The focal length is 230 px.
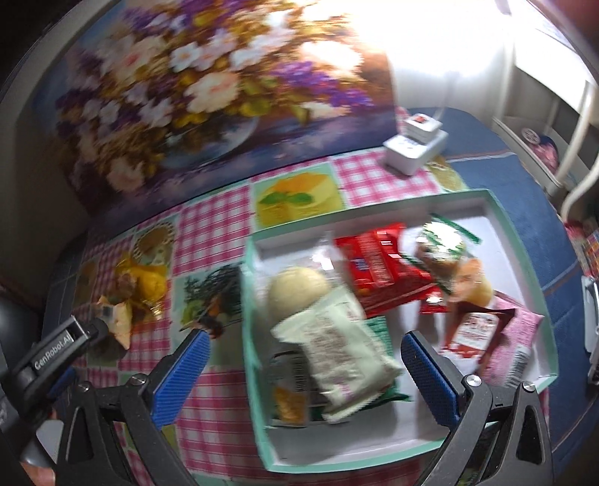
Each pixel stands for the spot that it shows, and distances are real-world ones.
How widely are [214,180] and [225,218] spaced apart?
7.7 centimetres

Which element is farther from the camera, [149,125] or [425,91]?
[425,91]

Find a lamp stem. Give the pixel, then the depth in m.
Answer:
(443,101), 0.326 m

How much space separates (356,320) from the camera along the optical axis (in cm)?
15.5

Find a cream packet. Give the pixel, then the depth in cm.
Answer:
(344, 355), 14.6 cm

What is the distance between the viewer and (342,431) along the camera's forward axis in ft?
0.516

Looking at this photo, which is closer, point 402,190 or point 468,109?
point 402,190

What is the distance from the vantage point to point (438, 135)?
25.3 cm

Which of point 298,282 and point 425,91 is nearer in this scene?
point 298,282

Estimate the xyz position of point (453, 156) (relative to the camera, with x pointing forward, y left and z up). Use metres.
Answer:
(0.268, -0.230, 0.163)

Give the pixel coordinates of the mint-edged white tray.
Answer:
(258, 374)

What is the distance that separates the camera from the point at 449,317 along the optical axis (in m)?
0.179

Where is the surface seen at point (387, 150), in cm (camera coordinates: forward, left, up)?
(26.2, -11.0, 14.9)

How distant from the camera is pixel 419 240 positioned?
0.198 metres

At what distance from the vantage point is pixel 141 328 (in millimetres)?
247

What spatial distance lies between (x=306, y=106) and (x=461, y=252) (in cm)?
25.5

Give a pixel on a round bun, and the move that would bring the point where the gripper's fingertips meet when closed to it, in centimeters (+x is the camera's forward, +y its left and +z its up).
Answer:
(296, 288), offset (5.4, 0.7, 1.6)

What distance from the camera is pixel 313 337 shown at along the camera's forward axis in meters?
0.155

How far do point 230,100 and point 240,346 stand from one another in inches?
11.73

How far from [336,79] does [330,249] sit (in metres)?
0.228

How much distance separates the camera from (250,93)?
0.230 m

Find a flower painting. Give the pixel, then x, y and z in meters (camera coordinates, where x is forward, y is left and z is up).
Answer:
[210,94], at (0.221, 0.122, 0.221)

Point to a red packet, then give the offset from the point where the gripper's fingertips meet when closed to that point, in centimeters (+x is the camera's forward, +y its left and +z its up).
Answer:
(378, 262), offset (4.5, -5.8, 3.7)
